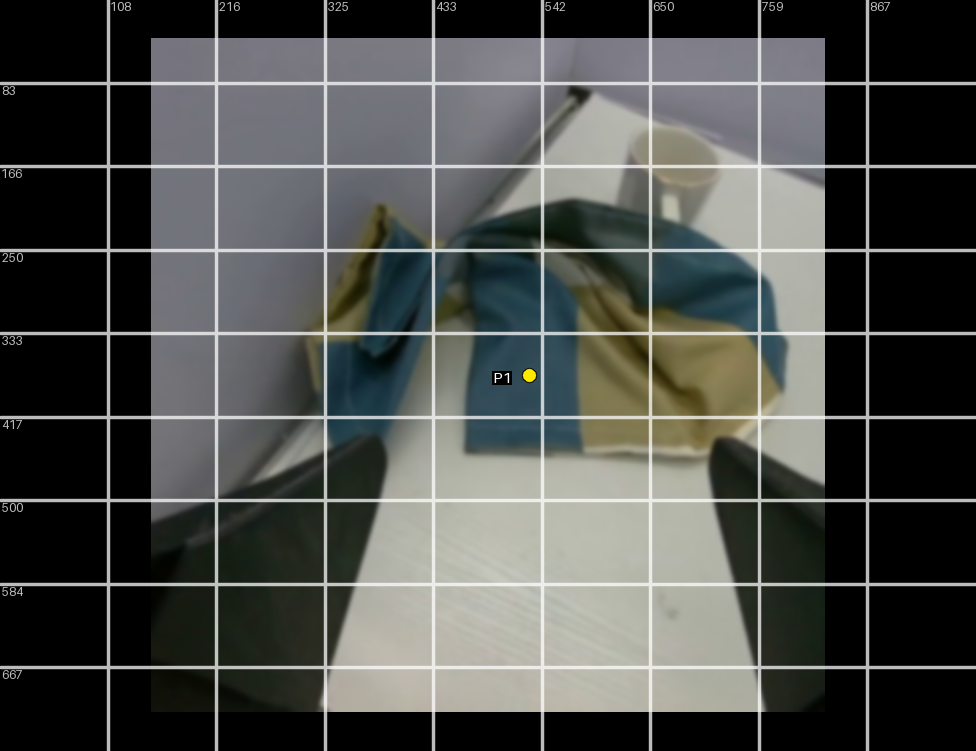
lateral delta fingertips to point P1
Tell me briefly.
Approximately 2.6 cm left.
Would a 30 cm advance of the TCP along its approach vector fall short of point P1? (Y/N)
N
